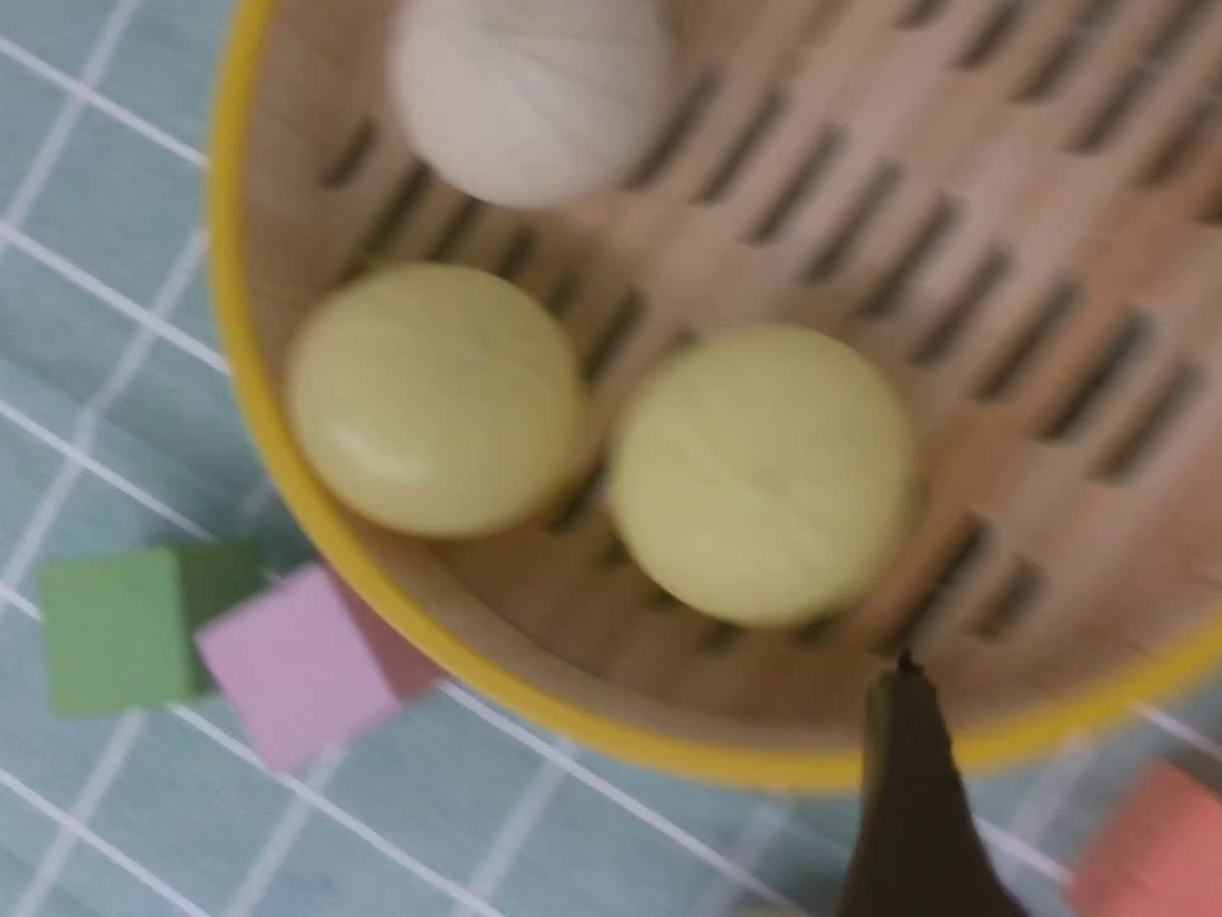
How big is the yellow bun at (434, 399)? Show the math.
True size ≈ 5.3 cm
Edges: (288, 373), (580, 426)
Apparent size = sqrt((580 - 288)^2 + (426 - 373)^2) = 297 px
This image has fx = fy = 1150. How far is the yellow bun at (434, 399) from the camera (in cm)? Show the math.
Depth = focal length * true size / apparent size = 1150 * 5.3 / 297 = 20.5 cm
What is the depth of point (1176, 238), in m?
0.223
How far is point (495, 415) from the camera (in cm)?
20.6
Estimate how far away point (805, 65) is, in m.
0.235
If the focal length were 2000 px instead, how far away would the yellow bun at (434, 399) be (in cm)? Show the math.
Depth = focal length * true size / apparent size = 2000 * 5.3 / 297 = 35.7 cm
